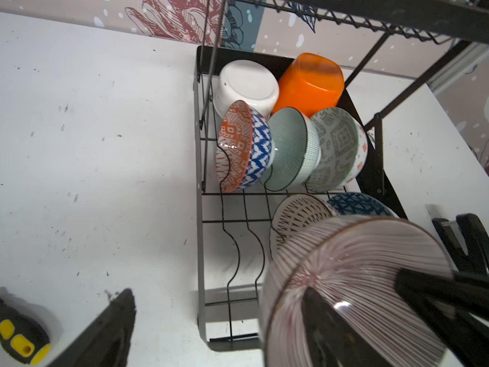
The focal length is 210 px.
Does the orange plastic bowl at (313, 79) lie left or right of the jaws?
Right.
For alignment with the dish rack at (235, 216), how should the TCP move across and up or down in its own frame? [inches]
1.2 in right, 3.9 in down.
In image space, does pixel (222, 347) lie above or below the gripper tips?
Below.
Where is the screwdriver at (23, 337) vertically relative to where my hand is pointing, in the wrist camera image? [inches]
4.9 in down.
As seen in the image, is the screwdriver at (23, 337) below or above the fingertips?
Below.
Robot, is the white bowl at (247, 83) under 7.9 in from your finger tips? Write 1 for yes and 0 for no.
0
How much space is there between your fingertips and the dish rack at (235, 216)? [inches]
Around 8.6 in.
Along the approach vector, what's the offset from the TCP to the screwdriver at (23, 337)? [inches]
Around 2.1 in.
